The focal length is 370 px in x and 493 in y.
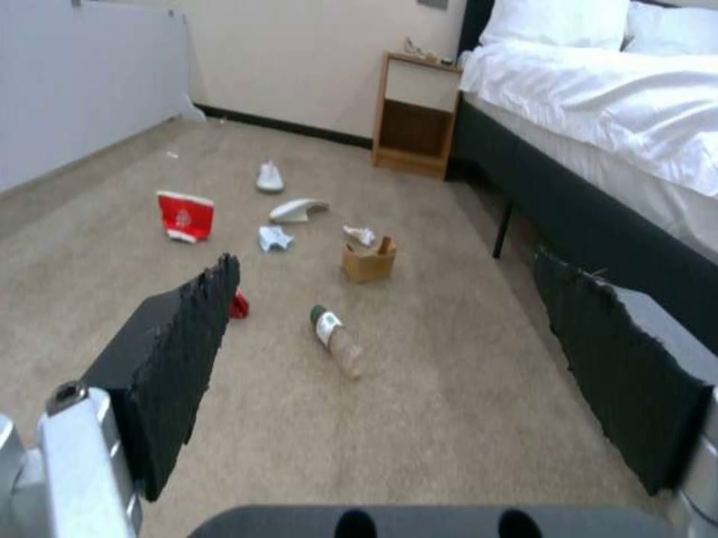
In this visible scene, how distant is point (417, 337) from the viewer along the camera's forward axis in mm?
921

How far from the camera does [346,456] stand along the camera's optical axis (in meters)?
0.626

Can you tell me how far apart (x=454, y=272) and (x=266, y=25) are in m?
1.594

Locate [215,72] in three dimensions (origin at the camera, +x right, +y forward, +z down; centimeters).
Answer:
(-85.8, 214.8, -87.4)

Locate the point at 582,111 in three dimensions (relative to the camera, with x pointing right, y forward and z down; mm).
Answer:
(553, 903, -294)

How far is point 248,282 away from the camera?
0.976 metres

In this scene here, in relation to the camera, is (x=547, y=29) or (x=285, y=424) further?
(x=547, y=29)

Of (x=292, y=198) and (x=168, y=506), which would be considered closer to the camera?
(x=168, y=506)

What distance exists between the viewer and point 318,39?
2.093m

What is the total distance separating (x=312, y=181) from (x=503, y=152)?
32.17 inches

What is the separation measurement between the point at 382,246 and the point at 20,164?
1122 mm

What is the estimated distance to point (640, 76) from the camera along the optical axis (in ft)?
2.473

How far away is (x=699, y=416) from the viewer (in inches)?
2.82

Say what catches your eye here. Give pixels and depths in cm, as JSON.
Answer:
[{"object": "bottle", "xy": [335, 342], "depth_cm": 79.1}]

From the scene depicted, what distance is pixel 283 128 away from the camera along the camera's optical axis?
2260mm

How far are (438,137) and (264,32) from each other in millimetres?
1093

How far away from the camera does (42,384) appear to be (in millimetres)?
628

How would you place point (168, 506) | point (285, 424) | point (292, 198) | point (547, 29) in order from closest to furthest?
point (168, 506), point (285, 424), point (292, 198), point (547, 29)
